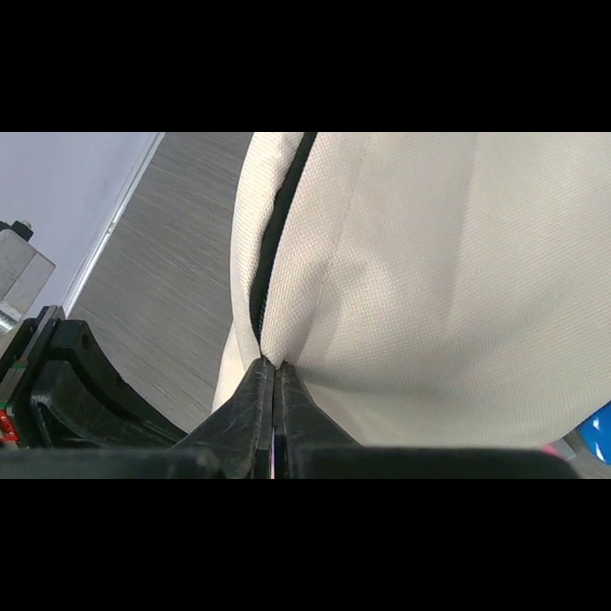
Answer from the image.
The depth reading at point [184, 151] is 63.3 cm.
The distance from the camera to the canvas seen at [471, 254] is 16.1 cm.
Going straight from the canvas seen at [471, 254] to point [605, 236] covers 4.9 cm.
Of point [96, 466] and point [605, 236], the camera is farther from point [605, 236].
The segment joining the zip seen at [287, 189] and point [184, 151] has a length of 54.6 cm.
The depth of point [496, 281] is 16.1 cm.
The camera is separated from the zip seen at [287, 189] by 14.0 cm.
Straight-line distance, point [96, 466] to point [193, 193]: 61.4 cm.
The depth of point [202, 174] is 61.0 cm.
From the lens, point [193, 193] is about 61.0 cm away.
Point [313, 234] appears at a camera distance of 13.9 cm.
